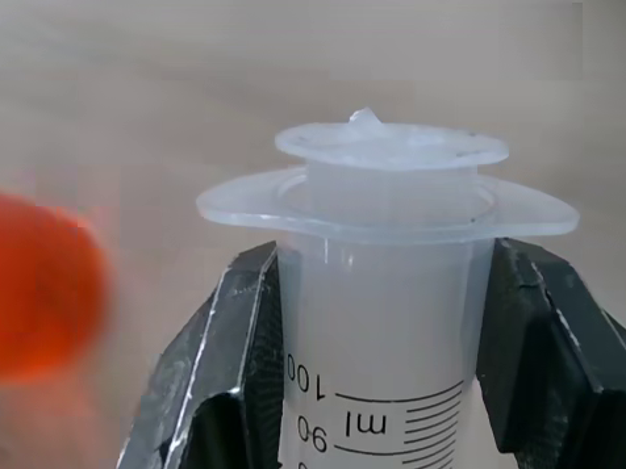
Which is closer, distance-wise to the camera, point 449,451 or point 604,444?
point 604,444

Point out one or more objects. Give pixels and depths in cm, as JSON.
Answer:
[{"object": "syringe", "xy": [383, 308], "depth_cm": 7.8}]

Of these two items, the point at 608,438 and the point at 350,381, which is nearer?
the point at 608,438

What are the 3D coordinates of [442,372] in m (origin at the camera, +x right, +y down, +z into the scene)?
(0.021, 0.022, 0.083)

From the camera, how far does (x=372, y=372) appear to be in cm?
8.1

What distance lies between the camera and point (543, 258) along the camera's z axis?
8.0 cm

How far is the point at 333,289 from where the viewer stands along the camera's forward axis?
79 mm

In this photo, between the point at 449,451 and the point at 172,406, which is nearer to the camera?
the point at 172,406

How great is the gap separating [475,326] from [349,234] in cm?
2.8

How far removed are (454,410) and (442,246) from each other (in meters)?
0.032

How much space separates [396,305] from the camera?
0.255ft

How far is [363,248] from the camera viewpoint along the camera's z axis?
7.6cm

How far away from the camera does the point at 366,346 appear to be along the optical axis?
3.15 inches

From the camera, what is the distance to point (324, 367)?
83mm

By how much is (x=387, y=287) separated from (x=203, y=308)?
2.7cm

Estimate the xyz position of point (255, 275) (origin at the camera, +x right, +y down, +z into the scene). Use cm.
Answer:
(-0.9, 0.6, 8.2)

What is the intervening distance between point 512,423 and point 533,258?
0.98 inches

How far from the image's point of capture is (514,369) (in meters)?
0.071
